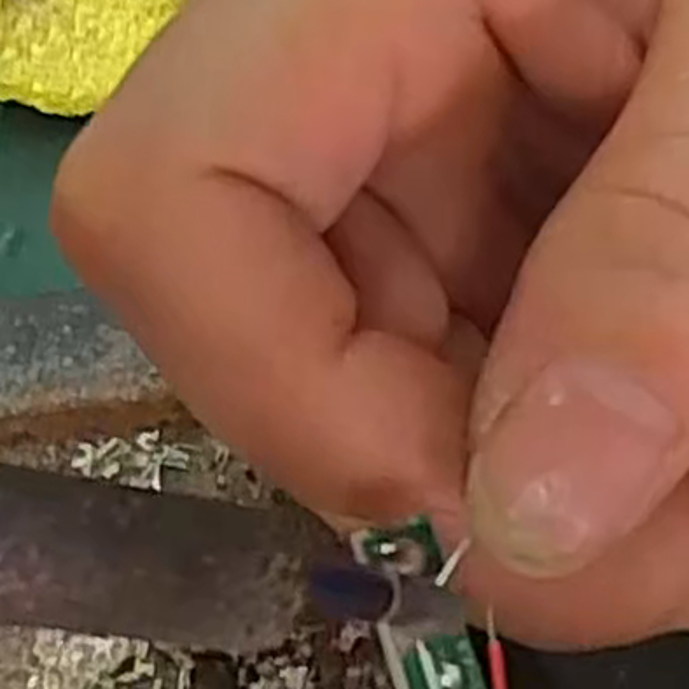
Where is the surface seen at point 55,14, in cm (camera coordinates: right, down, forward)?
(-5.2, -5.9, 21.1)

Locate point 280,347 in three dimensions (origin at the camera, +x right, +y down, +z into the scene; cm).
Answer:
(-0.5, 0.0, 9.5)

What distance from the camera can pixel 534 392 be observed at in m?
0.096

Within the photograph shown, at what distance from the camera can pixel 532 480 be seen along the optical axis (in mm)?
95

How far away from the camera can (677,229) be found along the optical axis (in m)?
0.096

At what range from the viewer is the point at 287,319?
0.095m

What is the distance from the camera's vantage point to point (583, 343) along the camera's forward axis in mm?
96

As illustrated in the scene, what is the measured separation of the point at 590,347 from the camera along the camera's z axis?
9.6cm

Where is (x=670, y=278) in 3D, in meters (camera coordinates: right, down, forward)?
(0.025, -0.005, 0.095)

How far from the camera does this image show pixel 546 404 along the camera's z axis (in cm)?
9.6

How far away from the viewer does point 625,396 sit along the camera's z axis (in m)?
0.096

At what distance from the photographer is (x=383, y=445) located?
0.097 meters
